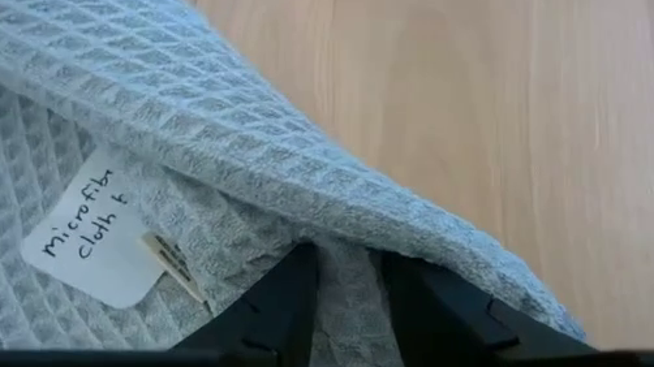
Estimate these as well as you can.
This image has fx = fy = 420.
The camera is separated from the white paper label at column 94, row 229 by 4.6in.
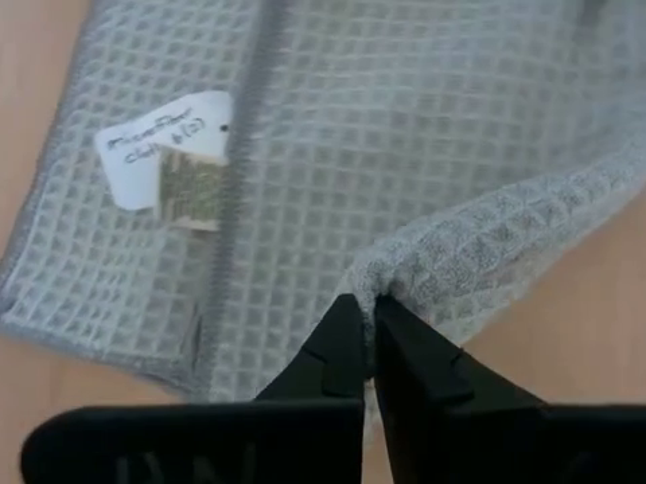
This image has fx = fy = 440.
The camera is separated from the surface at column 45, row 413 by 6.2in.
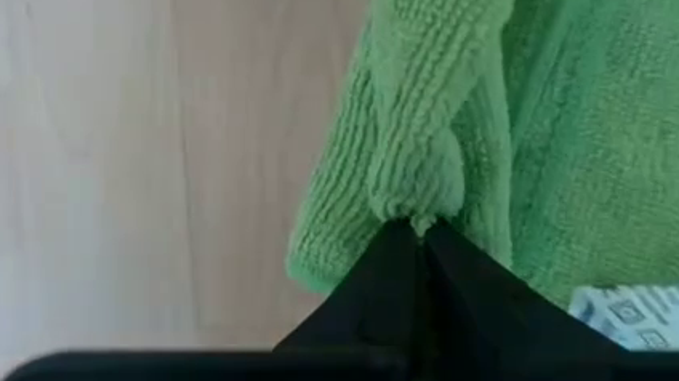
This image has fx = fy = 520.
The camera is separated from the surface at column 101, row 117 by 5.8in.
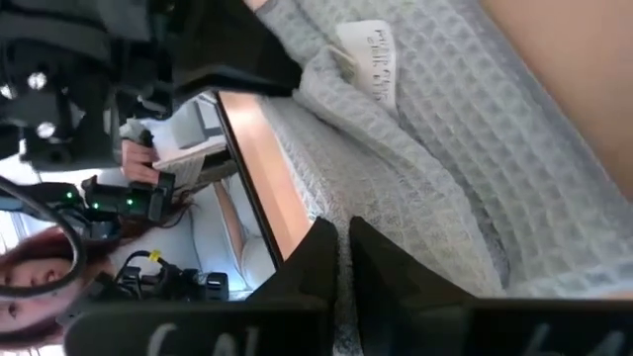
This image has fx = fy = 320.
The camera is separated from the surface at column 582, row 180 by 4.0in.
